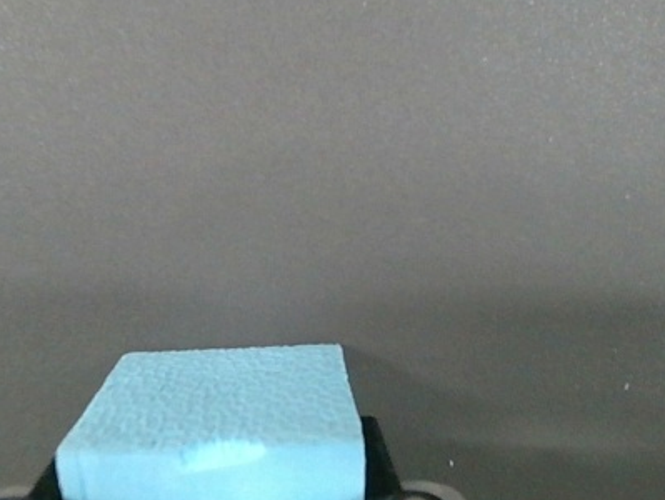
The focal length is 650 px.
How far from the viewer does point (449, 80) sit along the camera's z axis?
171 mm

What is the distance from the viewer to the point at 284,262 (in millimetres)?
174

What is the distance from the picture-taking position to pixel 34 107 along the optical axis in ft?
0.536

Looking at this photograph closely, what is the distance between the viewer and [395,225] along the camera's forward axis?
0.175 meters

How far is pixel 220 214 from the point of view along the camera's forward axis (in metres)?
0.171

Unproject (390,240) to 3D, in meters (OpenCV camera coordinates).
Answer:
(0.015, -0.003, 0.175)

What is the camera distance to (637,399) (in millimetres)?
188

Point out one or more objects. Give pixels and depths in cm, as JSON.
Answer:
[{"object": "blue block", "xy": [212, 484], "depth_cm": 12.2}]

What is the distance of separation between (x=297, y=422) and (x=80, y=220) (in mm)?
83

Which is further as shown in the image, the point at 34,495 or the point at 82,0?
the point at 82,0

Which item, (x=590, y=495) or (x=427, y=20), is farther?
(x=590, y=495)

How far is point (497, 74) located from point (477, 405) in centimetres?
9.0

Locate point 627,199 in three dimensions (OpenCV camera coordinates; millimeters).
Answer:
(78, -14, 179)

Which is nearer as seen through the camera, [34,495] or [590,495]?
[34,495]

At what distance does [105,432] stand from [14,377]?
6.4cm

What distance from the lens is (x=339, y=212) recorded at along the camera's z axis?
6.82 inches

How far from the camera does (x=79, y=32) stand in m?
0.162

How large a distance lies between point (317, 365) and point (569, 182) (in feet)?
0.271
